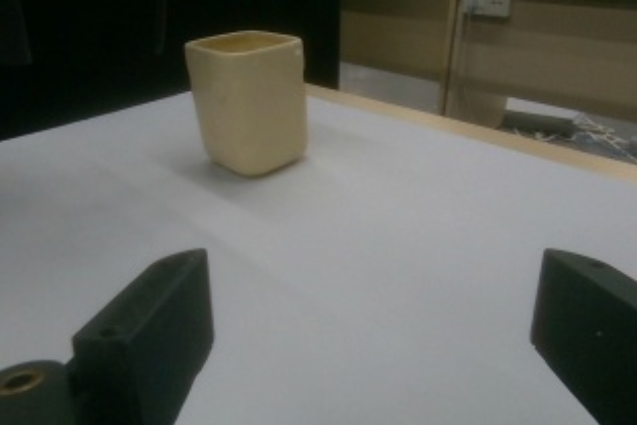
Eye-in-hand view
Prompt: Quick check: width of the cup?
Response: 101 millimeters

